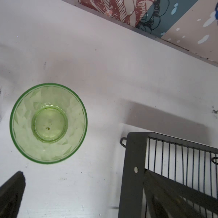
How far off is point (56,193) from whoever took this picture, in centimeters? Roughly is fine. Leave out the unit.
20

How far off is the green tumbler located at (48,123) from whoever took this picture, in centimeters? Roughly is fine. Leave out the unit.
20

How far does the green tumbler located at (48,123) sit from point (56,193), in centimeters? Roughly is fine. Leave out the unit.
11

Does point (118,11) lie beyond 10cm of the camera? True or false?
true

